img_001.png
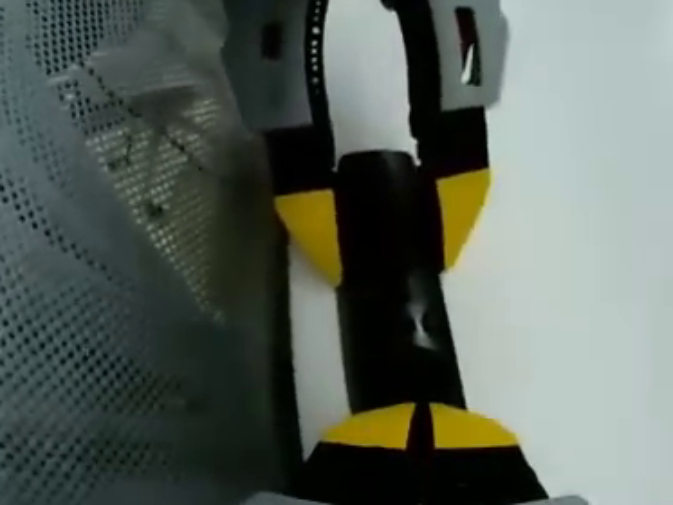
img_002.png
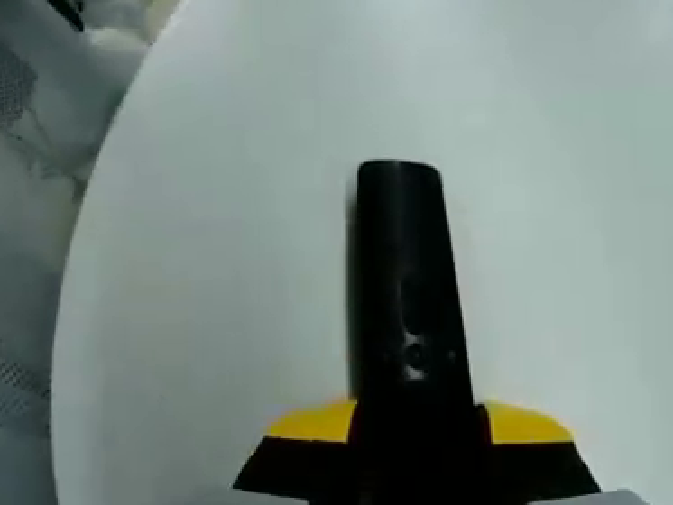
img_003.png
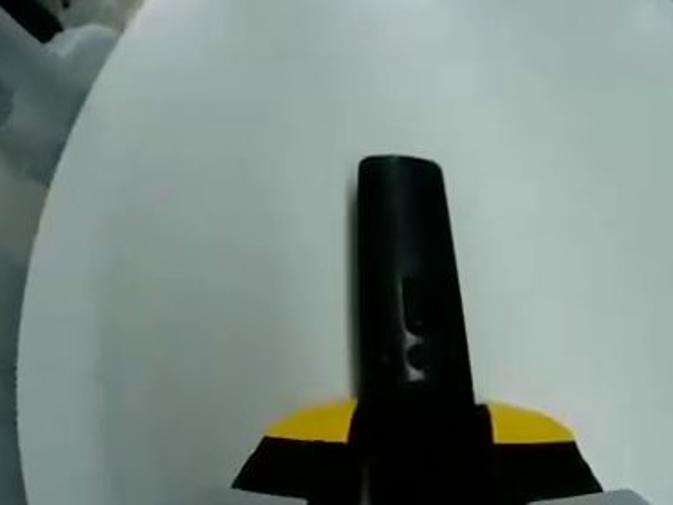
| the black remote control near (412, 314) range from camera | 120 millimeters. |
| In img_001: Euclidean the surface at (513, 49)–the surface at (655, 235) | 164 millimeters. |
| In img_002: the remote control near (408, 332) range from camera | 118 millimeters. |
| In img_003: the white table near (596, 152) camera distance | 160 millimeters. |
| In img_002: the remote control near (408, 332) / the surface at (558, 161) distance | 123 millimeters. |
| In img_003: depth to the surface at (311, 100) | 203 millimeters. |
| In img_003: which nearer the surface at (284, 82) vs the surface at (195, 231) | The surface at (195, 231). |
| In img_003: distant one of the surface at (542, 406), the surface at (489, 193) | The surface at (489, 193). |
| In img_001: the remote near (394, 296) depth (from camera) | 144 millimeters. |
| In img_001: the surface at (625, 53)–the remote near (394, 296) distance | 291 millimeters. |
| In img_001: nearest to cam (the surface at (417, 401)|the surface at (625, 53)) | The surface at (417, 401). |
